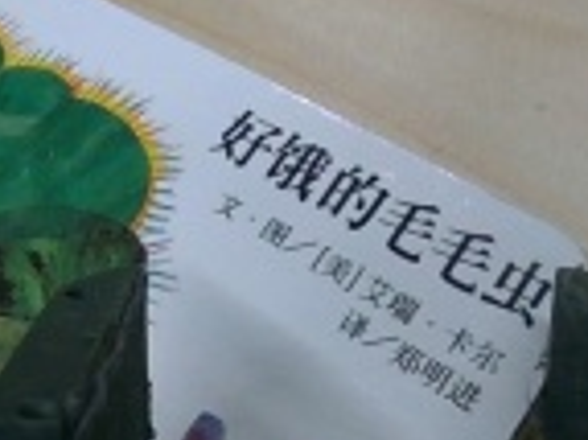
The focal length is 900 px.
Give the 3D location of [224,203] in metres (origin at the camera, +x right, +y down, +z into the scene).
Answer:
(-0.011, -0.002, 0.141)

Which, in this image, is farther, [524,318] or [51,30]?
[51,30]

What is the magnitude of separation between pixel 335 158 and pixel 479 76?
0.03 meters

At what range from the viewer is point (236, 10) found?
0.518 ft

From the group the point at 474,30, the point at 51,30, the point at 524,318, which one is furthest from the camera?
the point at 51,30

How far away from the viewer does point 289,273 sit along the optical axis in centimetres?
13.4

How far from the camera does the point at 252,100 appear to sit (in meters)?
0.15

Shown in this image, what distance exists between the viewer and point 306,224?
0.14 metres

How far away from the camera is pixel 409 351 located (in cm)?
12.3

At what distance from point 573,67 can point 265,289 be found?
0.06 meters

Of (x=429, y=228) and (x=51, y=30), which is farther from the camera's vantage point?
(x=51, y=30)

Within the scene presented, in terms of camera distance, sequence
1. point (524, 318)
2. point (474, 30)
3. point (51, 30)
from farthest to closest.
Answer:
point (51, 30), point (474, 30), point (524, 318)

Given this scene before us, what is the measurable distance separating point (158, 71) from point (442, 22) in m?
0.05

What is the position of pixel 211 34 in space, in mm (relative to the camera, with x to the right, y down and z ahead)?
(-14, -32, 157)

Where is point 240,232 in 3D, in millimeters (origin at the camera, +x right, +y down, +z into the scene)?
(-8, 2, 139)

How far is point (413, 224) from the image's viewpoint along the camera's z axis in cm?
13.2

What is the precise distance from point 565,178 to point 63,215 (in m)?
0.08

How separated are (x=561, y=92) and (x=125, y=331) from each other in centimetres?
7.8

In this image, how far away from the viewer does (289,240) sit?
0.445 feet

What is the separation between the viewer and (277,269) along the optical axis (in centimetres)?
13.4

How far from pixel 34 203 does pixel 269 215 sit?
4.2 centimetres

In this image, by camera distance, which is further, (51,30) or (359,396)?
(51,30)

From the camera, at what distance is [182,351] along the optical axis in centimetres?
13.2
